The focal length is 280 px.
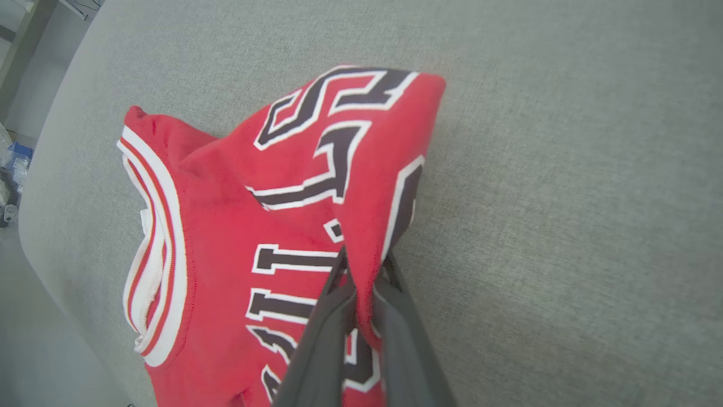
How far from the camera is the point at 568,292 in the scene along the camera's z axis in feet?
0.329

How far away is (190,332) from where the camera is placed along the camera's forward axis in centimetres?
15.4

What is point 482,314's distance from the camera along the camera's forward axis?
10.9cm

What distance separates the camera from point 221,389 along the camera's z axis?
14.3 cm

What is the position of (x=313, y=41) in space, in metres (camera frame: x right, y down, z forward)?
(-0.032, -0.107, 0.182)

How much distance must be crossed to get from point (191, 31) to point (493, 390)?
0.342m

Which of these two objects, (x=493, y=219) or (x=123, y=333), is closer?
(x=493, y=219)

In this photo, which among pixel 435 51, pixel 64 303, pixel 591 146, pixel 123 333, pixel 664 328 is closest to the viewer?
pixel 664 328

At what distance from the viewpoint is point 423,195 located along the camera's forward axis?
128 mm

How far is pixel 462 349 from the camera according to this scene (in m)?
0.109

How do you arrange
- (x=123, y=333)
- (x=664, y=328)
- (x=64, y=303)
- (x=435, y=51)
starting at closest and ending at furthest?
(x=664, y=328) < (x=435, y=51) < (x=123, y=333) < (x=64, y=303)

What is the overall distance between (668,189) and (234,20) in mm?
292

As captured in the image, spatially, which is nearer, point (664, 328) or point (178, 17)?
point (664, 328)

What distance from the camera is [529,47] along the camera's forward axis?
129 mm

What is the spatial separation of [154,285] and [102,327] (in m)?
0.101

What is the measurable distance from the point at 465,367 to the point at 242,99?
202 millimetres

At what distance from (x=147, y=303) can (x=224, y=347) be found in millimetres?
66

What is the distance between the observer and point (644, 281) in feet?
0.303

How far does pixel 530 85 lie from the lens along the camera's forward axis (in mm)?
123

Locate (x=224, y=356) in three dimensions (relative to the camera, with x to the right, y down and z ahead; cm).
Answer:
(-7.2, 8.1, 14.3)

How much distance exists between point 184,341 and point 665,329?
8.56 inches

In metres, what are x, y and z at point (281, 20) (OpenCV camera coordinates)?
(-0.059, -0.135, 0.202)

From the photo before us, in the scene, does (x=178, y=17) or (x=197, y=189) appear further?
(x=178, y=17)
